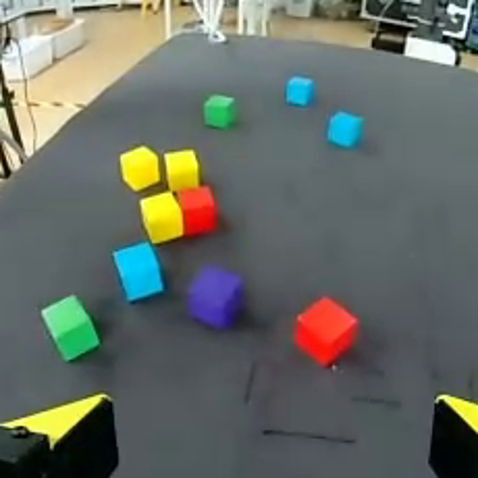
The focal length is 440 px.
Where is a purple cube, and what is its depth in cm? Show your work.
Pixel: (219, 289)
Edges: (204, 323), (226, 273)
Span in pixels = √((226 - 204)² + (323 - 273)²) = 55 px
True span ≈ 4.0 cm
Depth = focal length · true span / span in pixels = 440 · 4.0 / 55 = 32.0 cm
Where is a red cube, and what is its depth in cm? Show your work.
Pixel: (325, 331)
Edges: (304, 314), (348, 349)
Span in pixels = √((348 - 304)² + (349 - 314)²) = 56 px
True span ≈ 3.9 cm
Depth = focal length · true span / span in pixels = 440 · 3.9 / 56 = 30.6 cm
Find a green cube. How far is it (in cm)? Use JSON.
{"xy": [71, 327], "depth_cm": 27.0}
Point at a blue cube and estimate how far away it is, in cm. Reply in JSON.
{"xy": [136, 262], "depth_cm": 32.1}
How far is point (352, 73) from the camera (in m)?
0.72
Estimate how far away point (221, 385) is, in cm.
28.2
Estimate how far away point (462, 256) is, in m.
0.39
